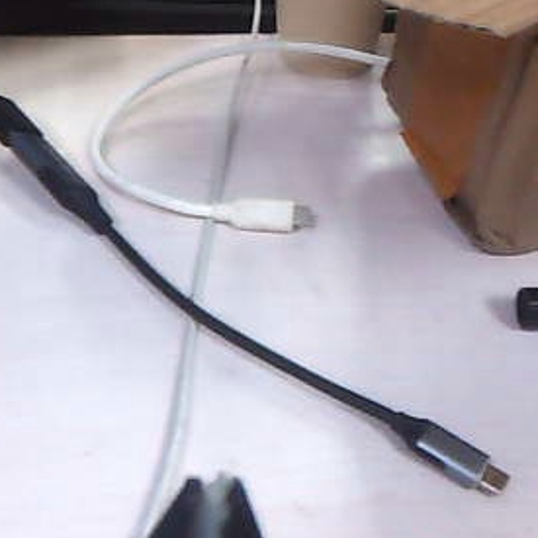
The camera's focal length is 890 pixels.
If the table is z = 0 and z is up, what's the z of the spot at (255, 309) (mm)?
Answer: 0
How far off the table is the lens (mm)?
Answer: 224
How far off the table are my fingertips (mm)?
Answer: 140
